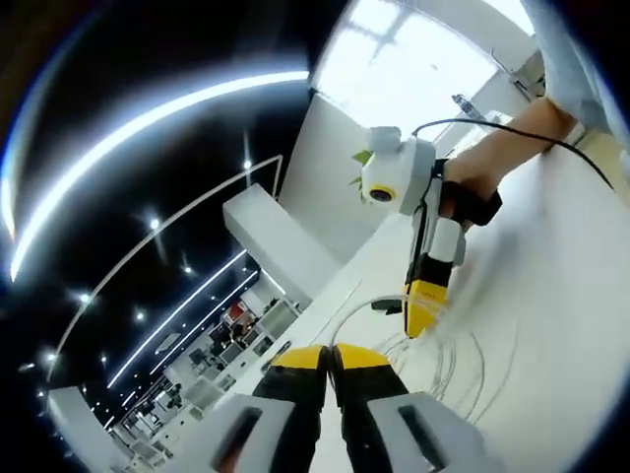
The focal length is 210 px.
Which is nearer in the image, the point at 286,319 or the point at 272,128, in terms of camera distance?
the point at 286,319

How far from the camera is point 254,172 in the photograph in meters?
3.12

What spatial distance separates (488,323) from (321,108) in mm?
3008

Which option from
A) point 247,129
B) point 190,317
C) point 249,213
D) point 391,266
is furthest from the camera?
point 190,317

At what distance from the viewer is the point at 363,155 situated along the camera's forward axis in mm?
912

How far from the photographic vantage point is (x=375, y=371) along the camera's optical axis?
0.08m

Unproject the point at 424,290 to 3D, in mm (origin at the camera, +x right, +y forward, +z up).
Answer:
(76, 144, -32)

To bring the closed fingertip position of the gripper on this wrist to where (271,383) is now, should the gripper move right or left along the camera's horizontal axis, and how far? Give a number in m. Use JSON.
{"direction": "left", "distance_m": 0.019}

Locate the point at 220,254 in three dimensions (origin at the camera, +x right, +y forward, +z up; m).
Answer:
(-2.275, 4.147, -0.131)

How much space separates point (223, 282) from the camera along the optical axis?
4614mm

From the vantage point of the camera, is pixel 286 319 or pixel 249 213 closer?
pixel 286 319

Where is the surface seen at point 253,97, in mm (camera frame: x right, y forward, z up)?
(-842, 1859, 1778)

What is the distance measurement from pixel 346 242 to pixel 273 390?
11.987 ft

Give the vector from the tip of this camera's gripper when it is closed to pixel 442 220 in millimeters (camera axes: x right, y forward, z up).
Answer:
(91, 14, 72)

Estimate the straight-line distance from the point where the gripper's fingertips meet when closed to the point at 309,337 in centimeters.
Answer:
40.3

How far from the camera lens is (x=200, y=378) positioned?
151.7 cm

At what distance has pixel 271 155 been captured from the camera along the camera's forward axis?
3.04m

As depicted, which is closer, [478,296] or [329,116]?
[478,296]

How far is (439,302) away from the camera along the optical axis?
0.14 metres

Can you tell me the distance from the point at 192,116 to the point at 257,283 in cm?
407.2

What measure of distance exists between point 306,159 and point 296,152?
239 mm

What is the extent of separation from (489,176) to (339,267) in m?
2.79

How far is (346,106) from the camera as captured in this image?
218.9 centimetres

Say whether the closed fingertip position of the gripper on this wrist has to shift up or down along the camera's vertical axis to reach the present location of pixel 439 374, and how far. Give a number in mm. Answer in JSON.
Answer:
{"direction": "down", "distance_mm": 40}

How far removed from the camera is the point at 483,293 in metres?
0.14

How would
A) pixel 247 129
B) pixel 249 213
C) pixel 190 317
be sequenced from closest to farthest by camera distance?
pixel 247 129 < pixel 249 213 < pixel 190 317

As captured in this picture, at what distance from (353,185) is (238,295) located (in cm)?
379.1
